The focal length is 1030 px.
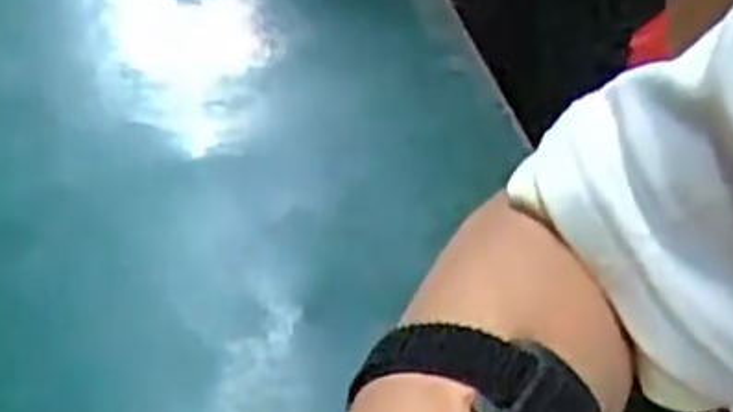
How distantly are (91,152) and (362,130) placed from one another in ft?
0.443

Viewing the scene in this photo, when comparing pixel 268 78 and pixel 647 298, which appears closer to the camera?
pixel 647 298

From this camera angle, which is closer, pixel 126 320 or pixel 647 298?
pixel 647 298

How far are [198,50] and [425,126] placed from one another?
127 mm

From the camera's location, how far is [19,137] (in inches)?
19.63

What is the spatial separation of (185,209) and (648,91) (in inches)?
8.86

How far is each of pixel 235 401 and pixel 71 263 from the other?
0.347 feet

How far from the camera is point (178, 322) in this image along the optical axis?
41.9 centimetres

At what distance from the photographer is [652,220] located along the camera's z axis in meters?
0.321

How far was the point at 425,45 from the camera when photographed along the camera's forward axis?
591 mm

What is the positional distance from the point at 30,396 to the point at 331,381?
117 millimetres

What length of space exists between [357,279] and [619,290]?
0.467 feet

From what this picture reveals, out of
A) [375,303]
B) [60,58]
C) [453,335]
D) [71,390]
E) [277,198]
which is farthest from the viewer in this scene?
[60,58]

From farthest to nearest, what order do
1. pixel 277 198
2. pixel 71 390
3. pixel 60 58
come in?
pixel 60 58
pixel 277 198
pixel 71 390

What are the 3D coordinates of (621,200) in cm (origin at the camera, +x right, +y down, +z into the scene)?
(7.6, -0.2, 32.7)

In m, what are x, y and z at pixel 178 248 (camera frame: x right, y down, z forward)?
(-0.084, 0.019, 0.457)

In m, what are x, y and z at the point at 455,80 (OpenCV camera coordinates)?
(0.047, -0.068, 0.570)

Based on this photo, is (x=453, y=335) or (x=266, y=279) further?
(x=266, y=279)

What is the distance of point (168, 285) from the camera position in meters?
0.441

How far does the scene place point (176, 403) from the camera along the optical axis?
1.279ft

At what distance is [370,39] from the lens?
57.8cm

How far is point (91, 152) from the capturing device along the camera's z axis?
0.491m

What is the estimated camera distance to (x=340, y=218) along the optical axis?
1.565 ft
